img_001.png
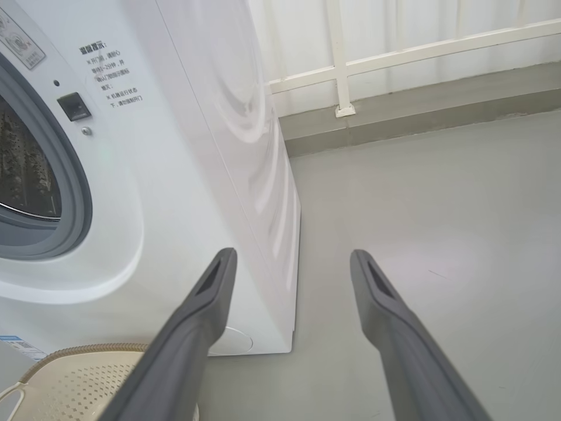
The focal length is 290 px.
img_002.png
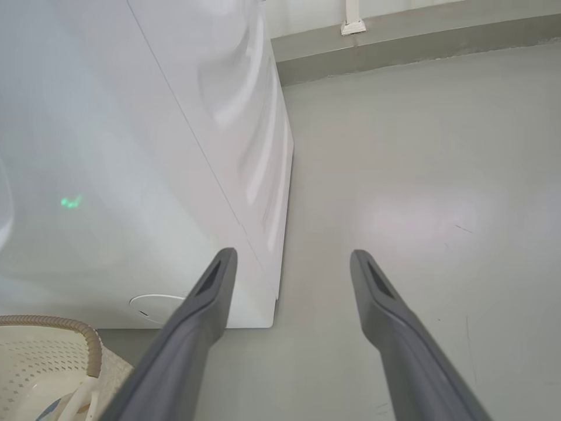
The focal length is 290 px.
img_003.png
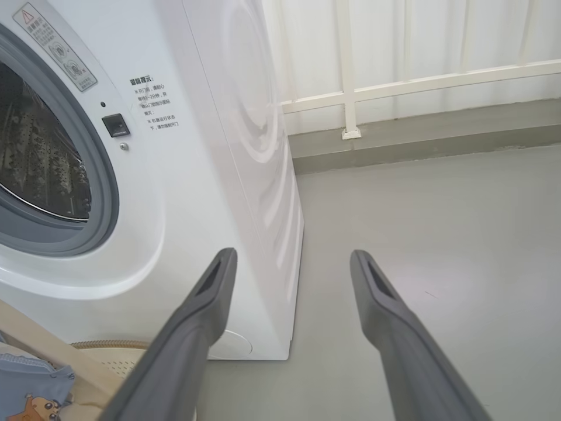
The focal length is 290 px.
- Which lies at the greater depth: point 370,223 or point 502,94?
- point 502,94
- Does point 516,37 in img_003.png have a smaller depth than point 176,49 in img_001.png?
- no
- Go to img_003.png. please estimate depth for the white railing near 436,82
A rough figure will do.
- about 965 millimetres
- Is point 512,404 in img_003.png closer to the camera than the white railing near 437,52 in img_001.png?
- yes
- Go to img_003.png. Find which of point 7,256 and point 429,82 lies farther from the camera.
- point 429,82
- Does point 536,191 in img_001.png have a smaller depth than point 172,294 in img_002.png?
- no
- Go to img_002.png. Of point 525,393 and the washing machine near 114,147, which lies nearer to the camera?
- the washing machine near 114,147
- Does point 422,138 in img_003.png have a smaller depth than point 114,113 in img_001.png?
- no
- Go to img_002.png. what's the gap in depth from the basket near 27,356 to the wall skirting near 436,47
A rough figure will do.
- about 359 millimetres
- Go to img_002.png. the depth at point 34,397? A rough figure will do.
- about 403 millimetres
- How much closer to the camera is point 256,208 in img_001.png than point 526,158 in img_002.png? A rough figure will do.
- 71 millimetres
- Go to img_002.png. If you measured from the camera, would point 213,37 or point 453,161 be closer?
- point 213,37
